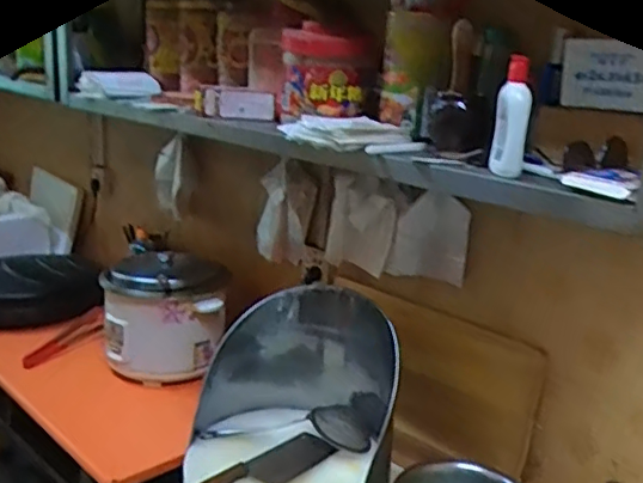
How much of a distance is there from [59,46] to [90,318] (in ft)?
2.34

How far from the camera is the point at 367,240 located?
1.33m

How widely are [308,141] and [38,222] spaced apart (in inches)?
61.31

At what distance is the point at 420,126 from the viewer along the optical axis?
1.10m

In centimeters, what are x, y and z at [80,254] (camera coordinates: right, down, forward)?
(-85.1, 4.4, 238.2)

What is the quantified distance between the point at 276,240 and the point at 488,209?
52.0cm

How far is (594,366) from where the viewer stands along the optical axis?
1.16 m

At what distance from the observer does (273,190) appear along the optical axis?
148.1 centimetres

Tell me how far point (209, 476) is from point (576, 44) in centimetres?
93.2

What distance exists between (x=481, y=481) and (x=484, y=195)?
594mm

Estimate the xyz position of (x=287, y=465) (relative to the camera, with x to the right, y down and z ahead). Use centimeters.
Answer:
(-6.3, 41.6, 124.9)

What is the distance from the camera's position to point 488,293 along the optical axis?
4.160ft

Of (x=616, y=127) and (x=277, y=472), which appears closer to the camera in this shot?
(x=616, y=127)

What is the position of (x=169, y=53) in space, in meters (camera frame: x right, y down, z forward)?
(-0.364, -0.449, 1.609)

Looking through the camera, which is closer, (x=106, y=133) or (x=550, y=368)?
(x=550, y=368)

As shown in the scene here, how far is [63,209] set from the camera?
88.87 inches

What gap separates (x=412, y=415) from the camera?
1417 millimetres

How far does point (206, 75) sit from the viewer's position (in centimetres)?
146.0

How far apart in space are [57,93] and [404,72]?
0.96m

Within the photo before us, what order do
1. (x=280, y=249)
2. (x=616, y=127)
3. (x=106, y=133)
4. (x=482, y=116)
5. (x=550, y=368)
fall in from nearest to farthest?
(x=616, y=127)
(x=482, y=116)
(x=550, y=368)
(x=280, y=249)
(x=106, y=133)

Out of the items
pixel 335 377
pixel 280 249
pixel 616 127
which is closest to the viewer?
pixel 616 127

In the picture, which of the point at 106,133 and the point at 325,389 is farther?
the point at 106,133

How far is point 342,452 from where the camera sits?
1.28m
